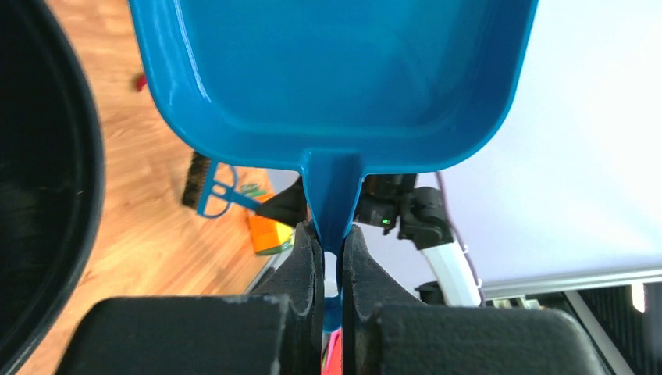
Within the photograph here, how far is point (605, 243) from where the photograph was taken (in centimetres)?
81.3

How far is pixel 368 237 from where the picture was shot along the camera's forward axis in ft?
3.130

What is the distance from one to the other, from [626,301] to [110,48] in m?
4.533

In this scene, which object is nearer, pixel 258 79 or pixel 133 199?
pixel 258 79

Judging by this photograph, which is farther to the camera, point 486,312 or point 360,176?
point 360,176

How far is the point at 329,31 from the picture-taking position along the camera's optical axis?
0.117 metres

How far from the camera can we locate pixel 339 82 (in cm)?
12.4

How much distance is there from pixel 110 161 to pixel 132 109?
0.101m

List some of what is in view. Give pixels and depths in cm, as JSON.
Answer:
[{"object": "blue dustpan", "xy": [336, 70], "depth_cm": 12.3}]

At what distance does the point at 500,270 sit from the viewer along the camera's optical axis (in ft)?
2.933

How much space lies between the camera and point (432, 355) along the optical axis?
0.100 ft

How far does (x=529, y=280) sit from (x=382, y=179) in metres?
0.677

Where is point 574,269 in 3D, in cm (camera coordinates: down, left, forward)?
(19.9, -60.6, 85.2)

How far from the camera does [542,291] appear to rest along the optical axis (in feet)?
2.851

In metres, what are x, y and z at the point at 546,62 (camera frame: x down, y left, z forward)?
(-0.267, -0.436, 0.697)

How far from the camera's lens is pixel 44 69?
0.524ft

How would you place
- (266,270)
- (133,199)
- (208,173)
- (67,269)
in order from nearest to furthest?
(67,269) < (133,199) < (208,173) < (266,270)

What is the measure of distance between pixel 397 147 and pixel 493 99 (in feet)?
0.117
